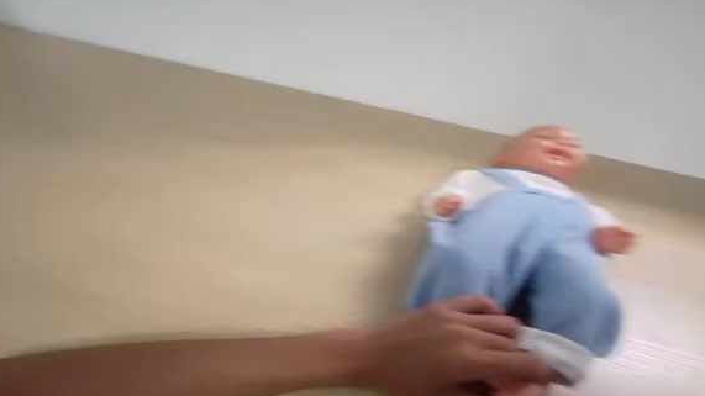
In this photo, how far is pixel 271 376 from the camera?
237 mm

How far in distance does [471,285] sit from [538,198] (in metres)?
0.16

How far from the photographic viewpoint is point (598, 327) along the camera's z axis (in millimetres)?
264

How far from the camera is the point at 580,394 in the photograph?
584 millimetres

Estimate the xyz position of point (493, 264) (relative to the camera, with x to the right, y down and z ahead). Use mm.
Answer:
(114, 71, 301)

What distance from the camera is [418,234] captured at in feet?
1.36

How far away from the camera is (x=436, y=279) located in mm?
304

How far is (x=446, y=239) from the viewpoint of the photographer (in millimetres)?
327

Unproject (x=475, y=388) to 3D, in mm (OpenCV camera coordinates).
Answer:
(83, 170, 242)

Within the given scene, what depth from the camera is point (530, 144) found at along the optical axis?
47.5 centimetres

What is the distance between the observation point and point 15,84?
0.69m

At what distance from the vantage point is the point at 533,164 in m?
0.46

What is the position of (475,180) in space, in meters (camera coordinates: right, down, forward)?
(0.145, -0.026, 0.446)
